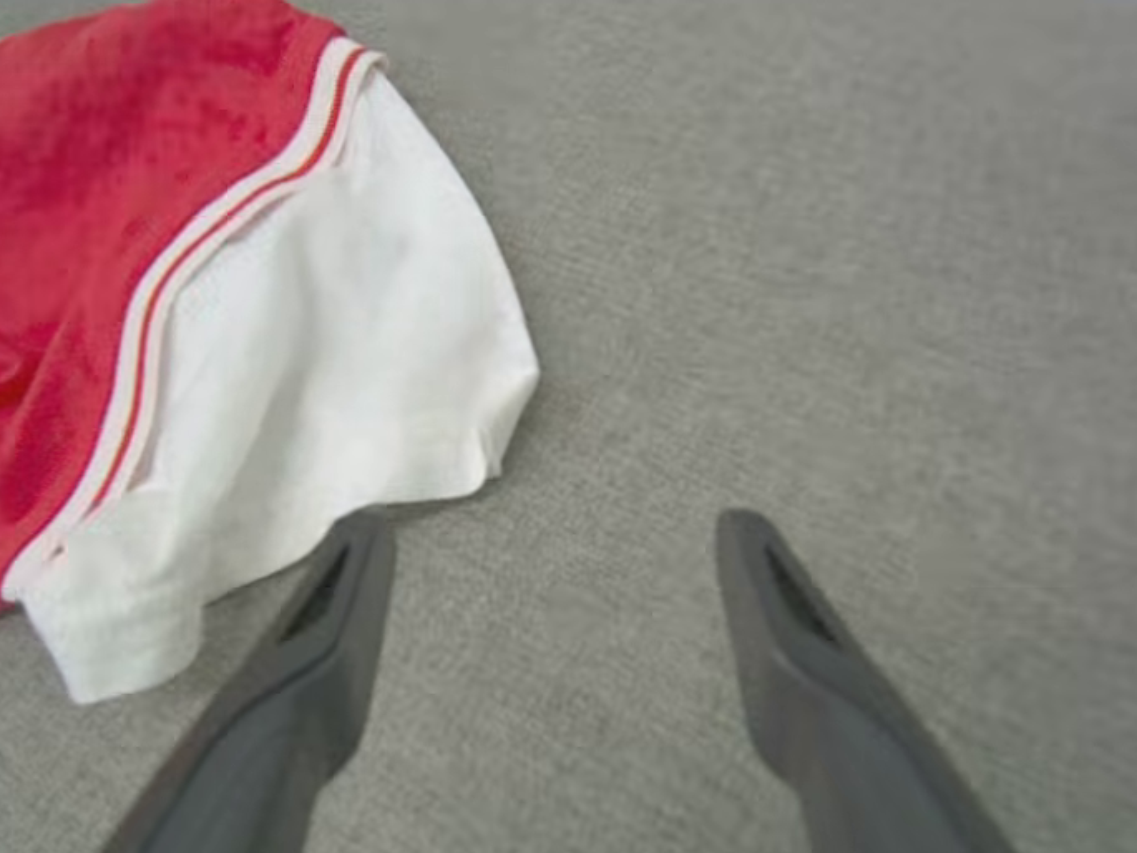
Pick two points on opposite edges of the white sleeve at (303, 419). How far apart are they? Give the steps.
True size ≈ 12.9 cm
Edge pixels: (68, 686), (483, 218)
Size in pixels = √((483 - 68)² + (686 - 218)²) = 625 px
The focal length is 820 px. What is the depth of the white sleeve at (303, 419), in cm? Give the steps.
Depth = focal length · true size / size in pixels = 820 · 12.9 / 625 = 16.9 cm
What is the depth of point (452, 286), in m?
0.182
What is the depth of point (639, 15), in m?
0.242
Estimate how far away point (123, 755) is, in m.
0.156
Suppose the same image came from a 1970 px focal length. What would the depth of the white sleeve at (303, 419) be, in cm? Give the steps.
Depth = focal length · true size / size in pixels = 1970 · 12.9 / 625 = 40.7 cm
